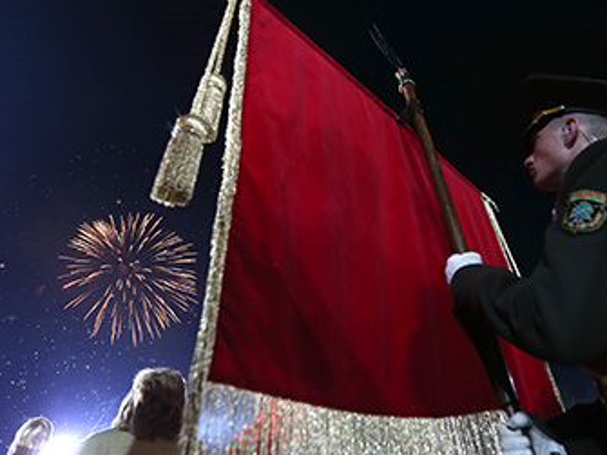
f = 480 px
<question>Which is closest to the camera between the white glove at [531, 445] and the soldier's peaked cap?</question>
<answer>The white glove</answer>
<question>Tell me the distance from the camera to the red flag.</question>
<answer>108.1cm</answer>
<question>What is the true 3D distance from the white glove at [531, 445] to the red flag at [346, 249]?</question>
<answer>53.4cm</answer>
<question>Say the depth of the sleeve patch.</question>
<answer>77.0cm</answer>
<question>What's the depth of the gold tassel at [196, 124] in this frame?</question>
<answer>95.0cm</answer>
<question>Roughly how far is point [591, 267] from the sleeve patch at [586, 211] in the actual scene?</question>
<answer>9.9cm</answer>
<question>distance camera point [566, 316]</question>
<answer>71.2cm</answer>
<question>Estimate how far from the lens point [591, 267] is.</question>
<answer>72.1cm</answer>
